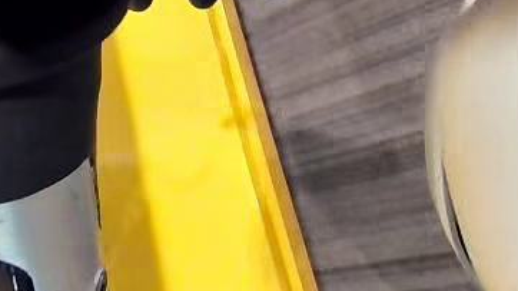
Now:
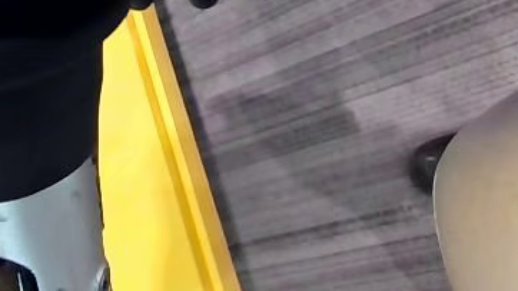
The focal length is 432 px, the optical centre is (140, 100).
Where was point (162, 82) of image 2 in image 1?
[248, 98]
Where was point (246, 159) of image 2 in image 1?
[326, 184]
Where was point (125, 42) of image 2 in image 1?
[211, 57]
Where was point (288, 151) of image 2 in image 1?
[373, 177]
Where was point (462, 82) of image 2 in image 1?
out of view
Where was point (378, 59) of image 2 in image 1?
hidden
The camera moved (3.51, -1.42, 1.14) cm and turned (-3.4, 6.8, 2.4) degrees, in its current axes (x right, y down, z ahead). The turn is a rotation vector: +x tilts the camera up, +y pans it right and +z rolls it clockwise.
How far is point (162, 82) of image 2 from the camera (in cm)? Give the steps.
Match in image 1: (248, 98)
Lens distortion: small
Corrected for the turn = (248, 98) rotated by (3.4, -6.8, -2.4) degrees = (194, 69)
Parallax in x = 194 - 162 = 32 px
Pixels from centre = 194 - 140 = 54 px
Depth = (focal length · move right - pixels from centre · move ahead) / parallax = (432 · 3.51 - 54 · 1.14) / 32 = (1516.32 - 61.56) / 32 = 1454.76 / 32 = 45.5 cm
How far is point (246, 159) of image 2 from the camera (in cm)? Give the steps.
Match in image 1: (326, 184)
Lens distortion: small
Corrected for the turn = (326, 184) rotated by (3.4, -6.8, -2.4) degrees = (269, 148)
Parallax in x = 269 - 246 = 23 px
Pixels from centre = 269 - 140 = 129 px
Depth = (focal length · move right - pixels from centre · move ahead) / parallax = (432 · 3.51 - 129 · 1.14) / 23 = (1516.32 - 147.06) / 23 = 1369.26 / 23 = 59.5 cm
